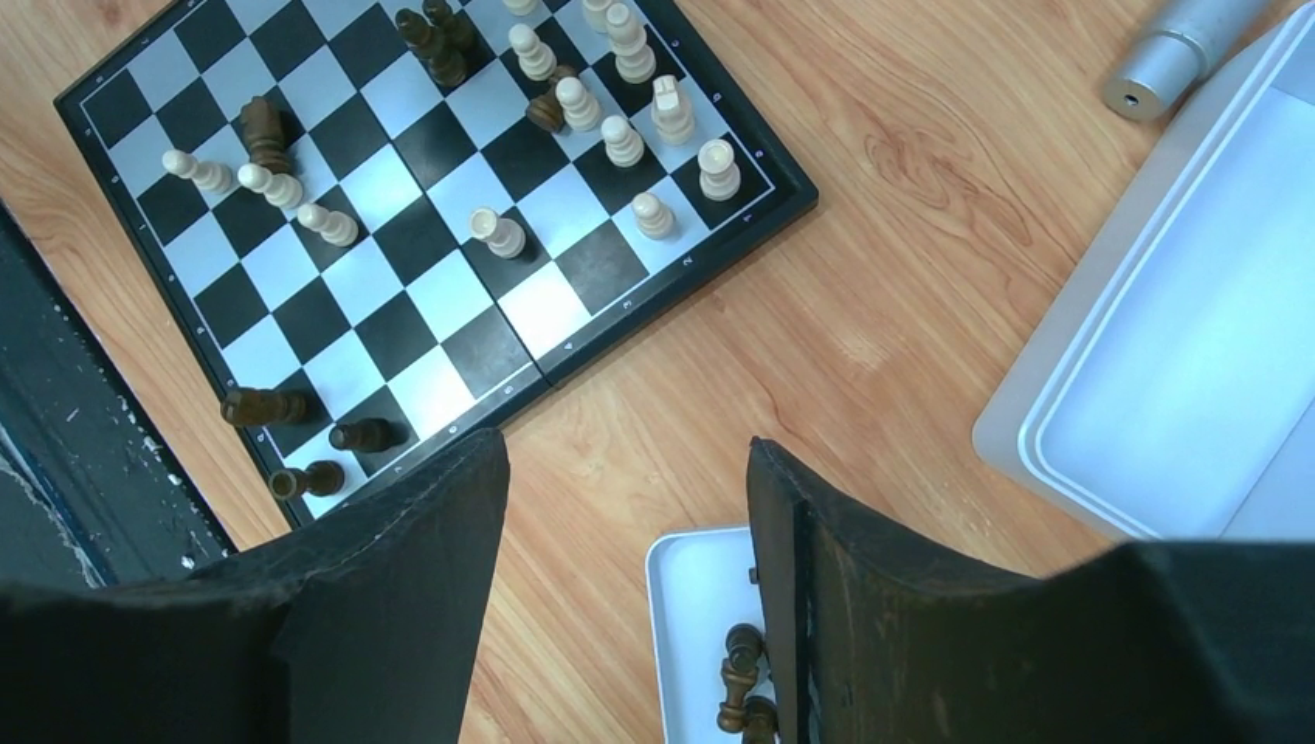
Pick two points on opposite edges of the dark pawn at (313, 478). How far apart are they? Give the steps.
Physical size ≈ 3.2 cm
Edges: (268, 484), (344, 475)
Apparent size = sqrt((344 - 268)^2 + (484 - 475)^2) = 77 px
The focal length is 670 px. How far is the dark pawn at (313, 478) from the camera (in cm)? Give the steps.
Depth = focal length * physical size / apparent size = 670 * 3.2 / 77 = 27.8 cm
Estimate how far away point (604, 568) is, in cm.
30.1
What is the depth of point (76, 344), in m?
0.354
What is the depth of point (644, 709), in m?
0.294
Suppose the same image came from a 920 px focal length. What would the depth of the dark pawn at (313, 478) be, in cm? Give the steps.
Depth = focal length * physical size / apparent size = 920 * 3.2 / 77 = 38.2 cm
